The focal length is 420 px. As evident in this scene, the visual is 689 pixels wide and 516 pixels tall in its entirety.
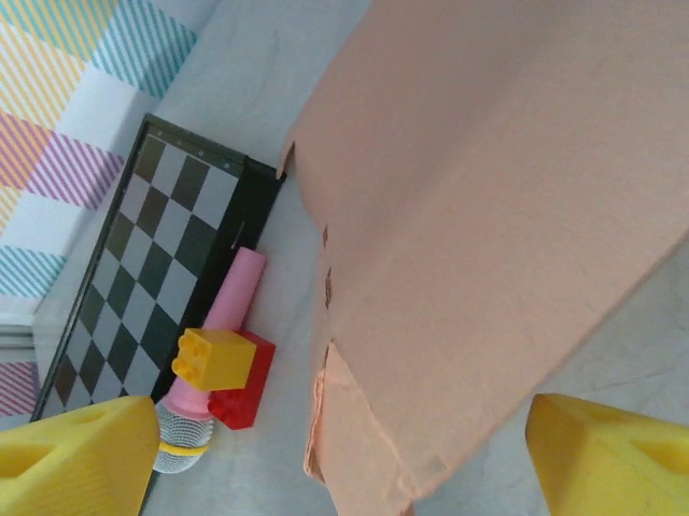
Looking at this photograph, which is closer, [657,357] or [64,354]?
[657,357]

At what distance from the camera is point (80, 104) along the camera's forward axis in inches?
18.06

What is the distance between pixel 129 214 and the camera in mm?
397

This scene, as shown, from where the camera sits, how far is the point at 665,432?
0.07 metres

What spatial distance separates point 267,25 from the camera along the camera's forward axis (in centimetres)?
38.7

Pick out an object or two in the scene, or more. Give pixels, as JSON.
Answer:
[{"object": "paper box", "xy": [484, 214]}]

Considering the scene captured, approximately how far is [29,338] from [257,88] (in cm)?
53.8

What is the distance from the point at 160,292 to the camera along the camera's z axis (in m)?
0.34

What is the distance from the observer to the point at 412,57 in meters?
0.27

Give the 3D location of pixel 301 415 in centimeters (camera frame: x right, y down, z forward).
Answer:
(-2.5, 10.6, 28.7)

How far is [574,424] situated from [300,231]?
0.839 ft

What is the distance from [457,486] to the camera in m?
0.22

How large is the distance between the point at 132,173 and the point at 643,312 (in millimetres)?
417

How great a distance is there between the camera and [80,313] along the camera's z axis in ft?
1.40

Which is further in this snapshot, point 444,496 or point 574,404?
point 444,496

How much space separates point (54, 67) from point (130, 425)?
1.570ft

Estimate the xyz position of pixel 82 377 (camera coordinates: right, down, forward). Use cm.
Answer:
(-24.5, 11.3, 40.0)

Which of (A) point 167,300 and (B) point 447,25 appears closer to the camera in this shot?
(B) point 447,25
